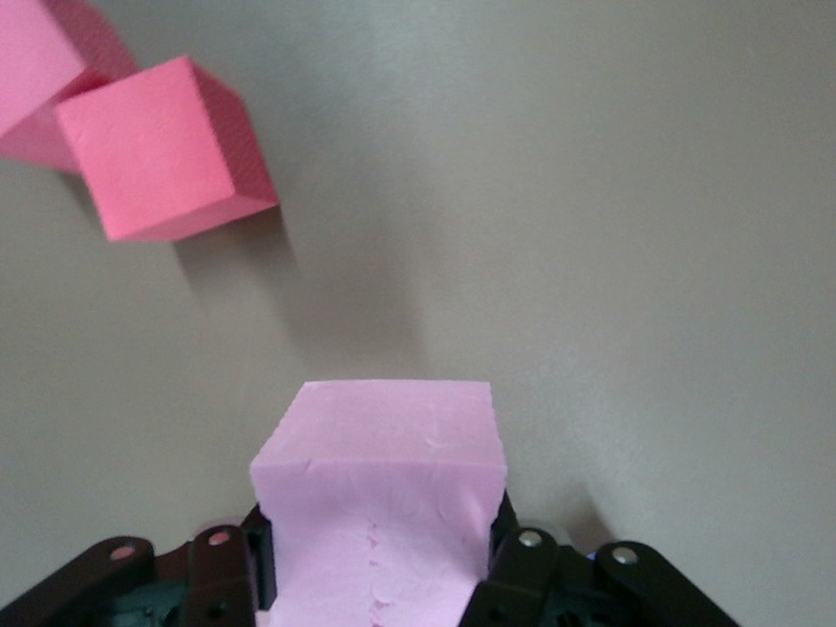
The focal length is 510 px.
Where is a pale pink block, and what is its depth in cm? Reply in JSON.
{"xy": [379, 476], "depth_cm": 11.8}
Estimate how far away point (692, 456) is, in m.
0.284
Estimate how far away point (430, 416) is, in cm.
14.2
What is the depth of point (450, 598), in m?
0.124
